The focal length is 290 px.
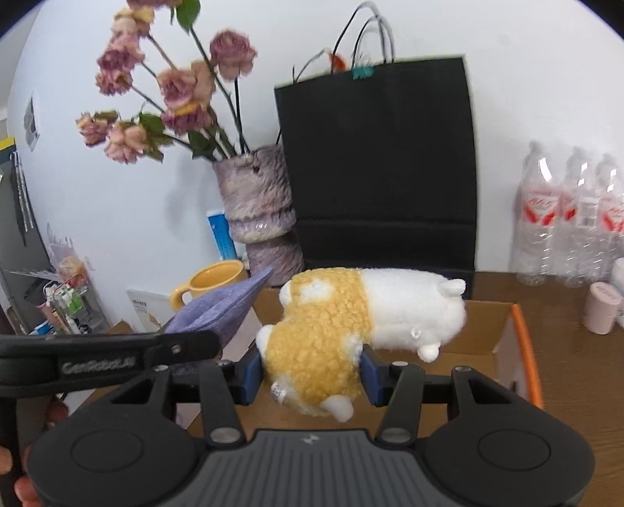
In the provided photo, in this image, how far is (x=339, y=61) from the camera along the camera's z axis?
0.354m

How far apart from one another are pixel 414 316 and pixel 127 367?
140 millimetres

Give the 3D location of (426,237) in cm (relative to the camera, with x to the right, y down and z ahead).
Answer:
(14.2, -5.5, 34.0)

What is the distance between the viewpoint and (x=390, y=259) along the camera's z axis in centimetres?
38.2

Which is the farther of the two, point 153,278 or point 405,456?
point 153,278

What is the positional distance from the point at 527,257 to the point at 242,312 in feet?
1.384

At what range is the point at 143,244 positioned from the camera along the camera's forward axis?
86.5 cm

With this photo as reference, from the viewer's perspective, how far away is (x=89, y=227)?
3.373 feet

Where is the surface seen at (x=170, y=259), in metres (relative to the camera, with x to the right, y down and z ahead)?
(-0.444, -0.067, 0.830)

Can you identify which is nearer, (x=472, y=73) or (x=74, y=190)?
(x=472, y=73)

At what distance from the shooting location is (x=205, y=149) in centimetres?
41.7

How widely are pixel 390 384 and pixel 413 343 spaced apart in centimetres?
6.3

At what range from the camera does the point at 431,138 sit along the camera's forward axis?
10.87 inches

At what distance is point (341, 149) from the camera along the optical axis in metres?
0.337

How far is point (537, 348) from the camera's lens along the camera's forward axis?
26.8cm

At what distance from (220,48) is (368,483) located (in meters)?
0.417

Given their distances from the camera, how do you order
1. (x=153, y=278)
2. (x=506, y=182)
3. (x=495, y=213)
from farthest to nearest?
(x=153, y=278), (x=495, y=213), (x=506, y=182)

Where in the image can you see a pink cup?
[602, 311]

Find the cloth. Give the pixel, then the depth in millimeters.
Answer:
[218, 307], 197 millimeters
